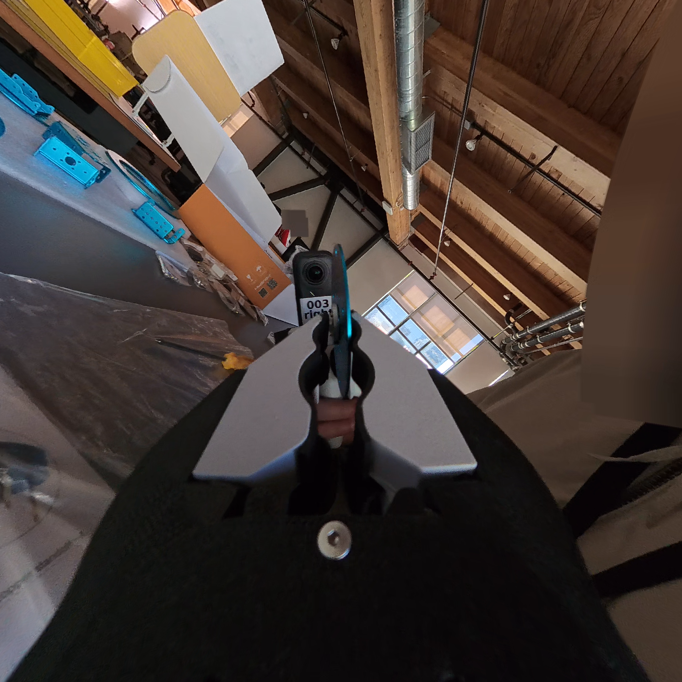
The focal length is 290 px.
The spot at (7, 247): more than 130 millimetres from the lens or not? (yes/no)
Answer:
Yes.
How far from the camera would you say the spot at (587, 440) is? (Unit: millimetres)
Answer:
227
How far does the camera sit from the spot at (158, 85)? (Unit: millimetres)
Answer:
616
